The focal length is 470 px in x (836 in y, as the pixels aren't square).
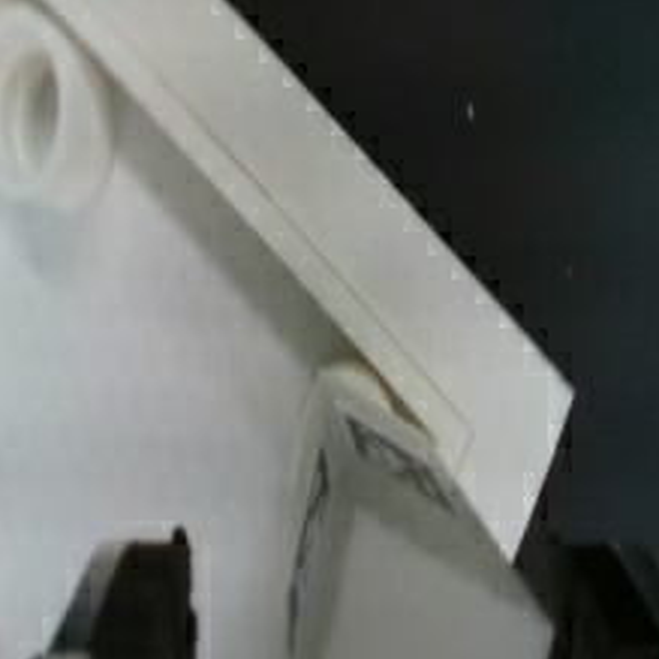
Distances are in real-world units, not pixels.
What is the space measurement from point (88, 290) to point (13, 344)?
2.9 centimetres

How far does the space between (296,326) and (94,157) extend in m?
0.071

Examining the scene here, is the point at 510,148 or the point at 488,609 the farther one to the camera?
the point at 510,148

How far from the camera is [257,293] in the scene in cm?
15.9

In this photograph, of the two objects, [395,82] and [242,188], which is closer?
[242,188]

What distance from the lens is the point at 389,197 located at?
5.10 inches

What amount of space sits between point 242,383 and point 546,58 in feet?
0.382

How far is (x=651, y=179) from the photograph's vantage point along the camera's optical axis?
15.3 cm

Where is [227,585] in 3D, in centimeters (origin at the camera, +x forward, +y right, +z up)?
(16.3, -3.5, -4.9)

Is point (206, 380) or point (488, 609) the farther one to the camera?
point (206, 380)

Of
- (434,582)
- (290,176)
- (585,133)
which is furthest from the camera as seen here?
(585,133)

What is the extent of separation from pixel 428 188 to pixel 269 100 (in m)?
0.057

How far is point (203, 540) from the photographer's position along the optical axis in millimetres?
163

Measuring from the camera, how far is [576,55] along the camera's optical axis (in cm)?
15.3

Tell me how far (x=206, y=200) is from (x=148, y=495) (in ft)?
0.196

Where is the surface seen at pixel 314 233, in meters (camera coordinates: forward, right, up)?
(0.132, -0.004, 0.015)

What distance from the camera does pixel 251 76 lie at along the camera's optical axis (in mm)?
132

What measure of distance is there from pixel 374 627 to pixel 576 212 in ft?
0.404

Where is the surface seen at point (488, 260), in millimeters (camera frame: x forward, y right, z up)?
(157, 53, 13)

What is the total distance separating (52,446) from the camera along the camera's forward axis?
0.542 feet

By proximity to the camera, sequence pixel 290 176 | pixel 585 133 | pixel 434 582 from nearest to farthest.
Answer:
pixel 434 582
pixel 290 176
pixel 585 133

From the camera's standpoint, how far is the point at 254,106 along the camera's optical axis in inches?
5.19

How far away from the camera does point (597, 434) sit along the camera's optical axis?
156mm
